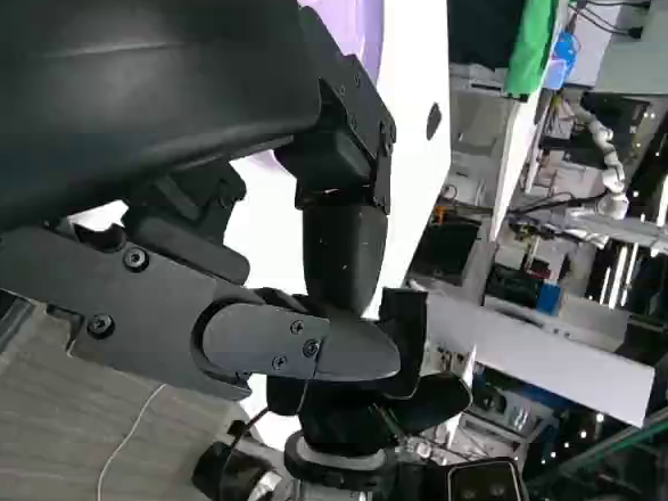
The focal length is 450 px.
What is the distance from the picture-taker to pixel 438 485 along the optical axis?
0.965 feet

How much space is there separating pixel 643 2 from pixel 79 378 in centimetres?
188.9

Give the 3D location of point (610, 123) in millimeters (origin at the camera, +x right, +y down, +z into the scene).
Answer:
(1461, -675, 2357)

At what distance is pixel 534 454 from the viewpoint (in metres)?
4.091

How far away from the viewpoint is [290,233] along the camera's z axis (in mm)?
396

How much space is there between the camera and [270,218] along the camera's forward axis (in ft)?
1.175

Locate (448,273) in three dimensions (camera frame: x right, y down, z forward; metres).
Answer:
(0.717, 0.146, 2.822)

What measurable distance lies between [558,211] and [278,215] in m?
2.403

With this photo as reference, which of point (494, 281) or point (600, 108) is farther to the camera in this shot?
point (494, 281)

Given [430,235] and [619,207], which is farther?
[430,235]

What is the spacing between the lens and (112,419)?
1.275 m

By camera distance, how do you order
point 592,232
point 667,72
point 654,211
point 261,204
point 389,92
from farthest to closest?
point 654,211
point 592,232
point 667,72
point 389,92
point 261,204

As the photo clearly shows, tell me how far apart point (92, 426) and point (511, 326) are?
2496mm

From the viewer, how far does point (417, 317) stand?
226mm

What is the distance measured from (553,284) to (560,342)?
137.9 cm

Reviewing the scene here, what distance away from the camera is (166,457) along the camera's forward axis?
5.094 feet

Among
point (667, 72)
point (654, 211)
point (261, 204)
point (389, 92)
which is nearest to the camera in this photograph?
point (261, 204)

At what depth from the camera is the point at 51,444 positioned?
3.656 ft

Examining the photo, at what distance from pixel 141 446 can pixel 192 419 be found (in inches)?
9.28

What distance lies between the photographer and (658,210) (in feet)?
11.713

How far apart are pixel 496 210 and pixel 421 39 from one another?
954 millimetres

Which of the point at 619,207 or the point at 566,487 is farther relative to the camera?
the point at 566,487

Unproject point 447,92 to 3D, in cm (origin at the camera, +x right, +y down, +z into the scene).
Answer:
(18.8, -26.2, 73.9)
